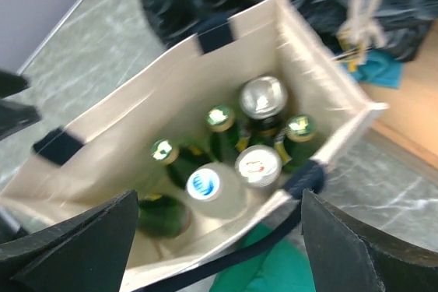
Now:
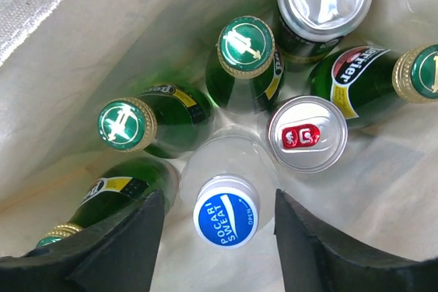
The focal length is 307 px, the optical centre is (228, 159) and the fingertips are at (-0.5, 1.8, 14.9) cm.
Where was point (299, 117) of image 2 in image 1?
[254, 157]
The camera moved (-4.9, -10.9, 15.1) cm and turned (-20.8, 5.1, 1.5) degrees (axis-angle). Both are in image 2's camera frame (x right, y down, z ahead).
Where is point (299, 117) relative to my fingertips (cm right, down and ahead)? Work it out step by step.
In image 1: (254, 157)
Lens distortion: small
Corrected for the turn = (254, 157) rotated by (20.8, -5.1, -1.5) degrees = (226, 40)
Disparity in y = 40 − 117 = -77 px
Pixels from centre = 40 − 159 = -119 px
Depth = (focal length × move down − pixels from centre × move ahead) / disparity = (307 × (-10.9) − (-119) × 15.1) / (-77) = (-3346.3 − (-1796.9)) / (-77) = -1549.4 / (-77) = 20.1 cm
Right of the camera = (x − centre x) × depth / focal length = (299 − 228) × 20.1 / 307 = 4.6 cm
Down from the camera = (y − centre y) × depth / focal length = (117 − 159) × 20.1 / 307 = -2.7 cm
From the fingertips = (right, down, depth) − fingertips = (4.6, -2.7, 20.1) − (-0.5, 1.8, 14.9) = (5.1, -4.5, 5.2) cm
Between the fingers? no
